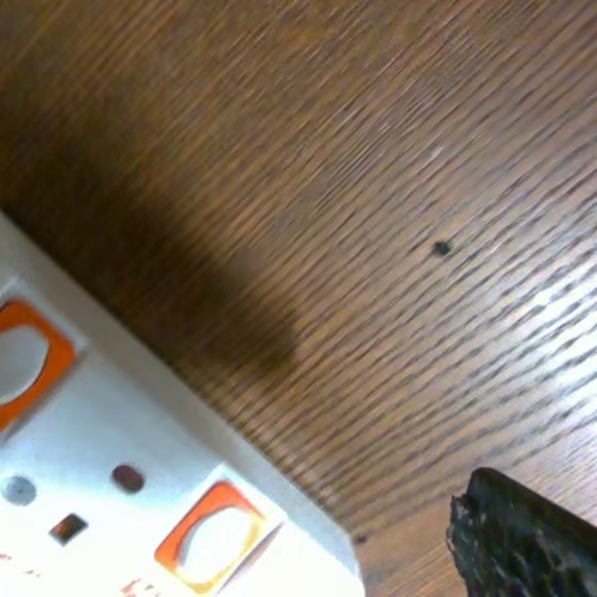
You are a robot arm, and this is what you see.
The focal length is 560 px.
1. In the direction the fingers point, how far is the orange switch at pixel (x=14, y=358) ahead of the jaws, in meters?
The orange switch at pixel (x=14, y=358) is 0.015 meters ahead.
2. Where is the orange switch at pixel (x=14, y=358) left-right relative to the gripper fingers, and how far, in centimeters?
About 3.8 centimeters to the left.
